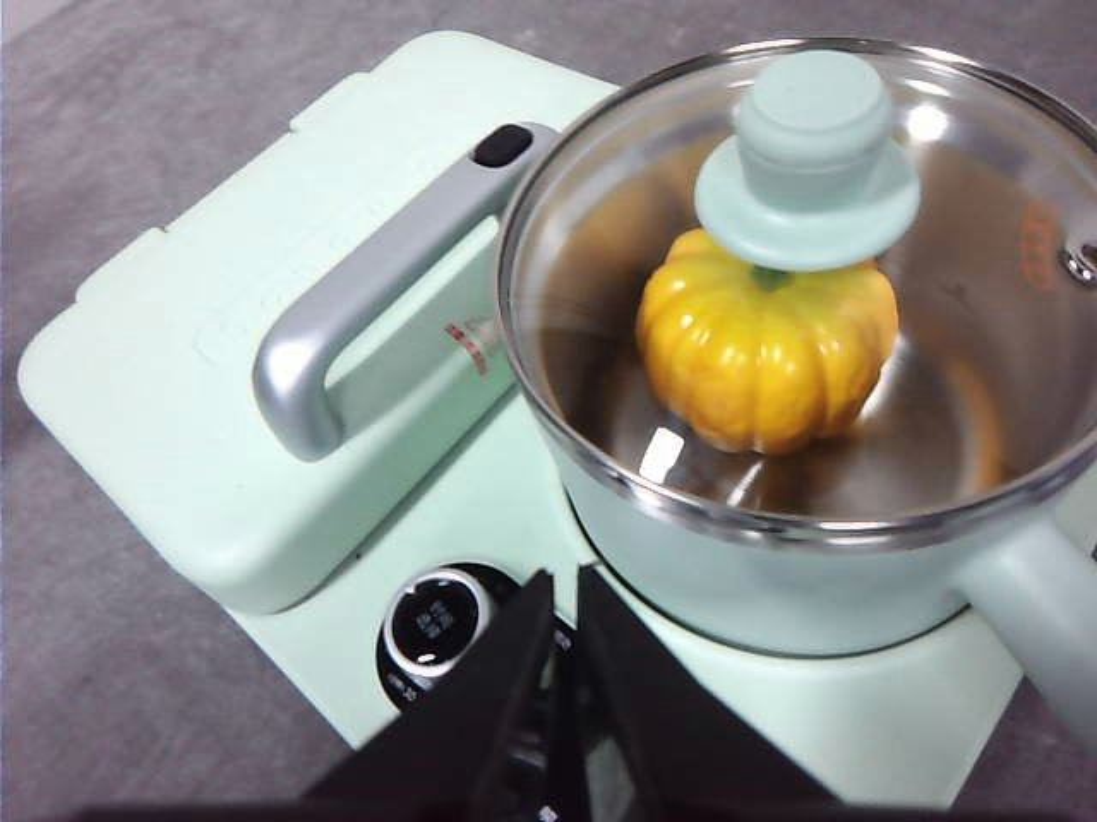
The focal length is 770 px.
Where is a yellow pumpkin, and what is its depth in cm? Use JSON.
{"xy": [767, 358], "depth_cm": 22.7}
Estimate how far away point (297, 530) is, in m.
0.243
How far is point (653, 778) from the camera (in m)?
0.069
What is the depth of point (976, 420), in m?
0.218
